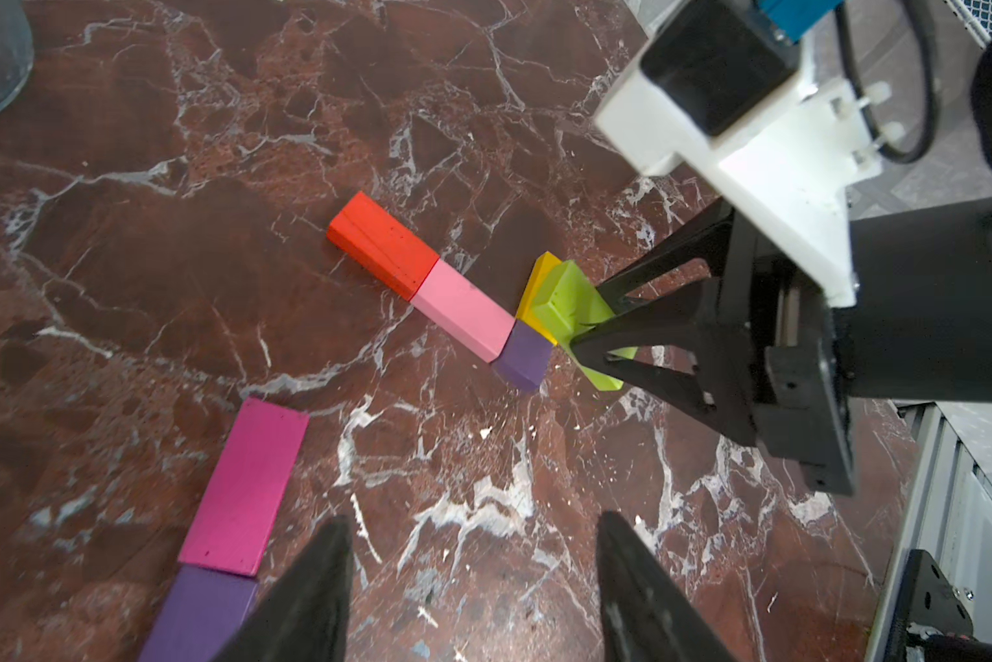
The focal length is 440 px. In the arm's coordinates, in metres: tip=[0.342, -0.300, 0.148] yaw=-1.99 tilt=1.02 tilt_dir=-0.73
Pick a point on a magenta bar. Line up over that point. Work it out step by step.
Magenta bar: at (245, 485)
Spot straight below the gripper: (345, 535)
Offset right in the picture ≈ -0.046 m
Offset up in the picture ≈ 0.018 m
Picture right, in the arm's axes = (cos(yaw), sin(yaw)) = (cos(-1.99), sin(-1.99)) = (-0.407, -0.913)
Picture up, in the arm's axes = (-sin(yaw), cos(yaw)) = (0.913, -0.407)
Move = offset right × picture right + offset up × picture up = -0.046 × (-0.407, -0.913) + 0.018 × (0.913, -0.407) = (0.035, 0.035) m
Target = tip + move = (0.342, -0.300) + (0.035, 0.035) = (0.377, -0.265) m
Distance to move = √(0.035² + 0.035²) = 0.049 m
Lined up to begin with (within 0.02 m)? 0.049 ≥ 0.02, so no
